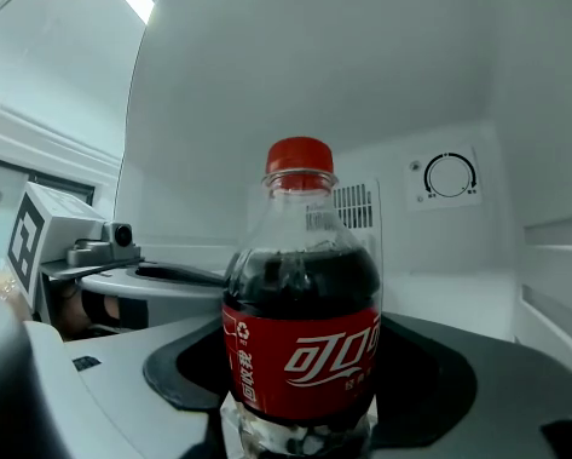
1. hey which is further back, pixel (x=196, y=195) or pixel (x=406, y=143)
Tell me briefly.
Probably pixel (x=196, y=195).
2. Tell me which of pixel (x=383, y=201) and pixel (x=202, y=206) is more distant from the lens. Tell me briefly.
Pixel (x=202, y=206), by depth.
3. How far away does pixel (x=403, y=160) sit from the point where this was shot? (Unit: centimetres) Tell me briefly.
15.0 cm or so.
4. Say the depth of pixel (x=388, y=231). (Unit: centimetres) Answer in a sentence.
Its depth is about 16.0 cm.
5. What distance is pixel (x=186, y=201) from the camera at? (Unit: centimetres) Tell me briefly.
Close to 25.5 cm.
